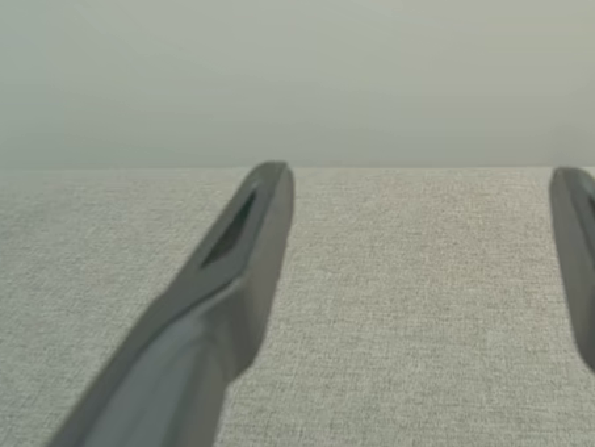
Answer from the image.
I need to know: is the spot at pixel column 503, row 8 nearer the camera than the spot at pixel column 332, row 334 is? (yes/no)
no

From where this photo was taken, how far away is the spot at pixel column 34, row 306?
roughly 39.4 cm

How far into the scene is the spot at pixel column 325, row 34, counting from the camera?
roughly 66.4 cm

